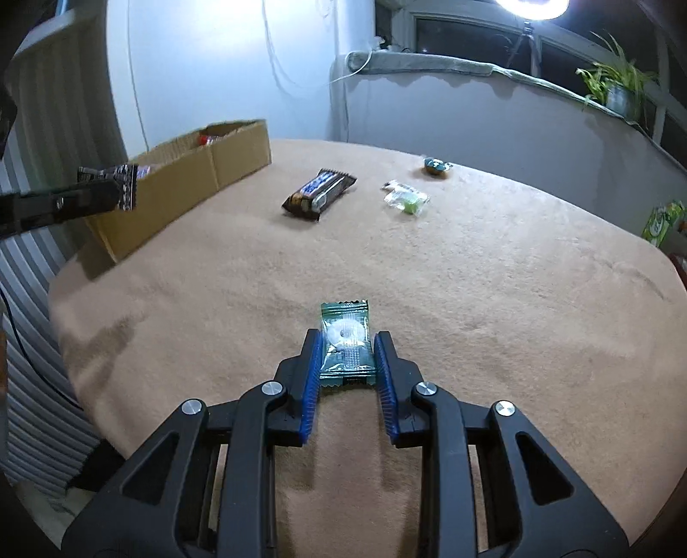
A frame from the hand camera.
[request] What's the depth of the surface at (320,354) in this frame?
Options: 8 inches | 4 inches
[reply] 4 inches
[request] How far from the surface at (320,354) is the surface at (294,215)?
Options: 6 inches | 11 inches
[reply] 6 inches
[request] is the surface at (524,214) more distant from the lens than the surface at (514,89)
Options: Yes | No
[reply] No
